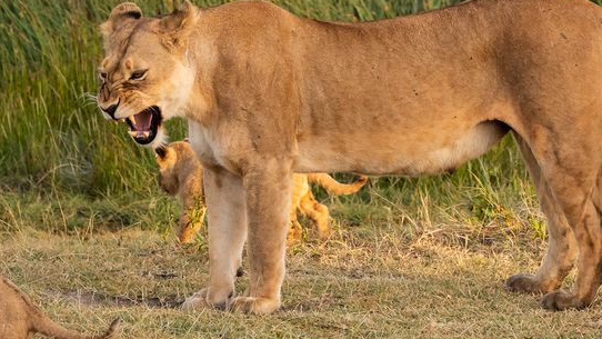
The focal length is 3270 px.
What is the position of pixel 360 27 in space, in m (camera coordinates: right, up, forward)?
(0.25, 0.60, 13.81)

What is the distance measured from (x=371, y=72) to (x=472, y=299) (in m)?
1.09

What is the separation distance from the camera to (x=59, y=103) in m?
20.8

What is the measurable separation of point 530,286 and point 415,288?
1.63 ft

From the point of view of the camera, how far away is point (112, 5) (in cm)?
2251

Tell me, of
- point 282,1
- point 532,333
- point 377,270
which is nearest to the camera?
point 532,333

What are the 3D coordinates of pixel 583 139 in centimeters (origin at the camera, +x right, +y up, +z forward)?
(115, 12, 1331)

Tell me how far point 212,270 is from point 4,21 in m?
9.47

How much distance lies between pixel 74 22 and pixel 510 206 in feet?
16.0

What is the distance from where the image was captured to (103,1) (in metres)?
22.7

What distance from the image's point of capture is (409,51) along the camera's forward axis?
13562 mm

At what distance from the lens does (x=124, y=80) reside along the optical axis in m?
12.8

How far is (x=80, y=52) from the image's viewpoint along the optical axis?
21.1 metres

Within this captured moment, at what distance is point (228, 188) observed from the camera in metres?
13.5

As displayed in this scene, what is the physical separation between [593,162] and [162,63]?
187 centimetres

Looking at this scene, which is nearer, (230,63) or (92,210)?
(230,63)

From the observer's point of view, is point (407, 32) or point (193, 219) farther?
point (193, 219)

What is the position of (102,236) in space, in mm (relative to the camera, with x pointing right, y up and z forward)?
(-1065, -358, 17549)

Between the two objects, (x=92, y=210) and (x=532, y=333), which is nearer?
(x=532, y=333)

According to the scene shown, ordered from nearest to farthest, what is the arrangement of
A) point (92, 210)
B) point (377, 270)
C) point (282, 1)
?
1. point (377, 270)
2. point (92, 210)
3. point (282, 1)

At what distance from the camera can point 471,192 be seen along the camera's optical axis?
61.3ft

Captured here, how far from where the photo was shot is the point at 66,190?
65.0 ft

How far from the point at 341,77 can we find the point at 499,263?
2.29 metres
